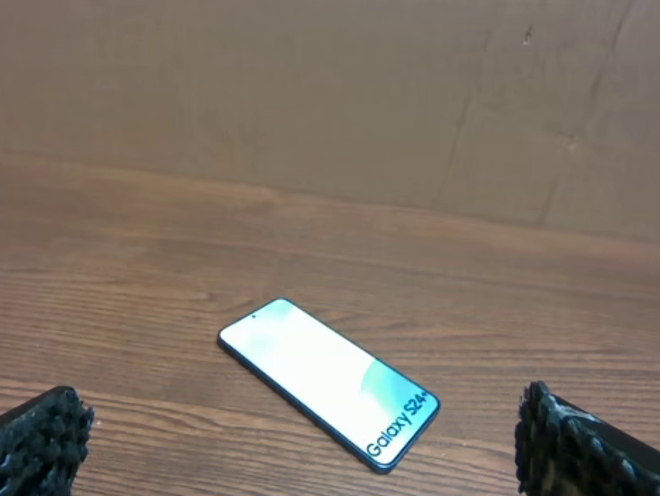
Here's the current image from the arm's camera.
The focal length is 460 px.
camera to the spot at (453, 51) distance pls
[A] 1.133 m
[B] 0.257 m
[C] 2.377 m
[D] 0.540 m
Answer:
[D] 0.540 m
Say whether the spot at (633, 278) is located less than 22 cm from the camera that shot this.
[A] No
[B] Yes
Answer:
[A] No
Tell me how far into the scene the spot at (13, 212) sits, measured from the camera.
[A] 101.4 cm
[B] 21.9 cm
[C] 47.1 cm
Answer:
[C] 47.1 cm
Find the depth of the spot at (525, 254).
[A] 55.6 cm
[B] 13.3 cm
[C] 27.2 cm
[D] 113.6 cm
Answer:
[A] 55.6 cm
